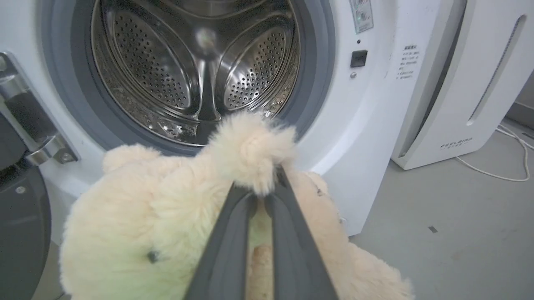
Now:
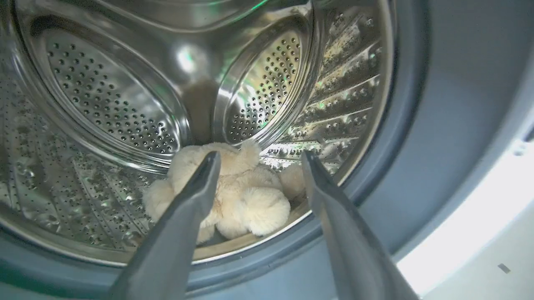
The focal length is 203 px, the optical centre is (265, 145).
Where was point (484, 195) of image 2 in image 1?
[333, 95]
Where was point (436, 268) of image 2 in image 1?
[327, 156]
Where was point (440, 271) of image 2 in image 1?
[330, 158]
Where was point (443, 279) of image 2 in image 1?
[332, 164]
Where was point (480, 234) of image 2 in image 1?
[348, 131]
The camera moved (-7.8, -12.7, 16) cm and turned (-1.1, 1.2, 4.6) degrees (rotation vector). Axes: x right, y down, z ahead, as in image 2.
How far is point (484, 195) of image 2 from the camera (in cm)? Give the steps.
Same point in image 1: (333, 95)
Lens distortion: too large to triangulate
Depth ≈ 14.4 cm
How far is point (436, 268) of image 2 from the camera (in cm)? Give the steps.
Same point in image 1: (327, 156)
Lens distortion: too large to triangulate
Depth ≈ 20.5 cm
